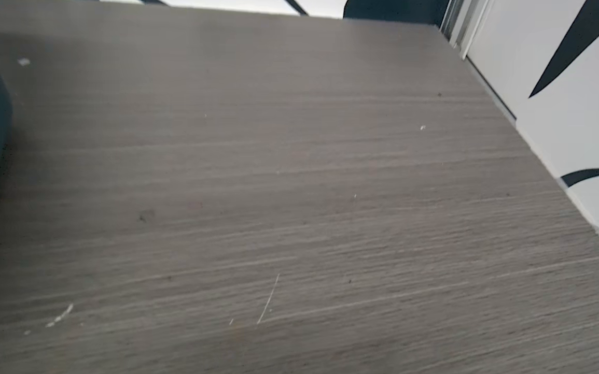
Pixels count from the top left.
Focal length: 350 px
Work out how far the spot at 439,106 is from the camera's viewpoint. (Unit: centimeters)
Roughly 31.6 centimeters from the viewpoint.

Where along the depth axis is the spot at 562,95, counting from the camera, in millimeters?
Estimated at 318 millimeters.

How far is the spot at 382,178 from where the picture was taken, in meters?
Its depth is about 0.244 meters.

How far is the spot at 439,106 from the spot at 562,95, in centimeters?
13.1 centimeters

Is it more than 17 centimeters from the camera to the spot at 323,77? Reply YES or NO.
YES

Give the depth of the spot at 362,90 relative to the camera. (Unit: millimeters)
Estimated at 322 millimeters.

